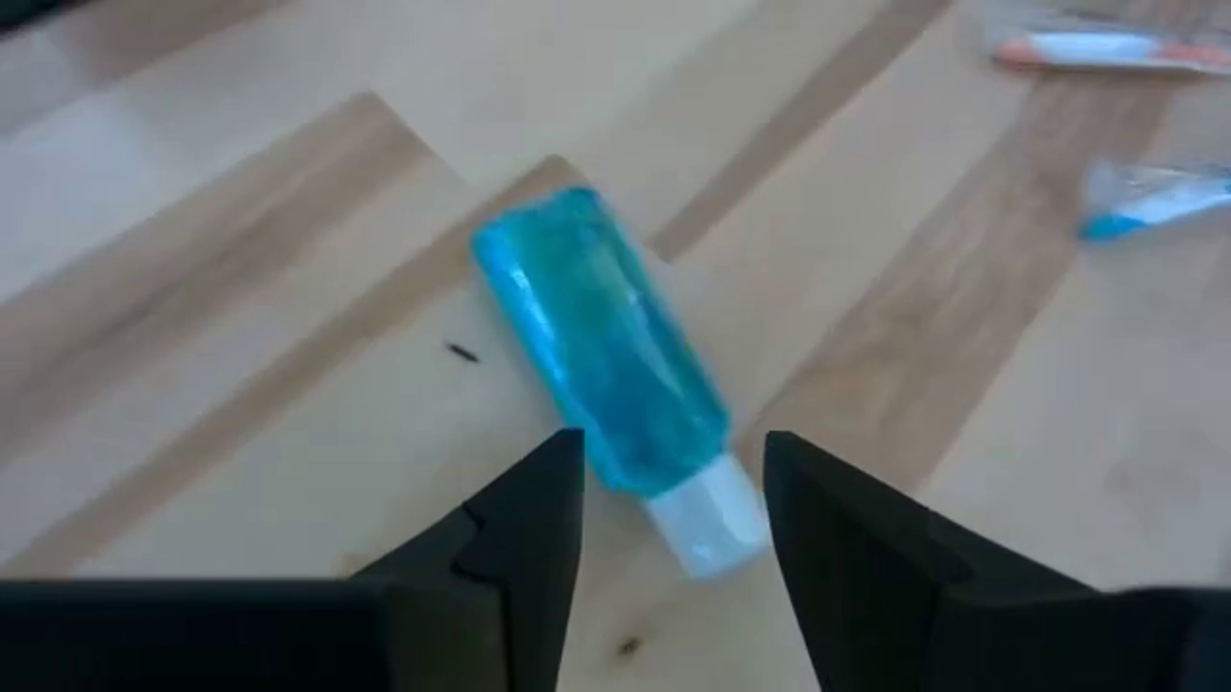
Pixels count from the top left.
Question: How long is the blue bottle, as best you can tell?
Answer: It's 9.4 cm long.

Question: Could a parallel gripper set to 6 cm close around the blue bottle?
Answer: Yes

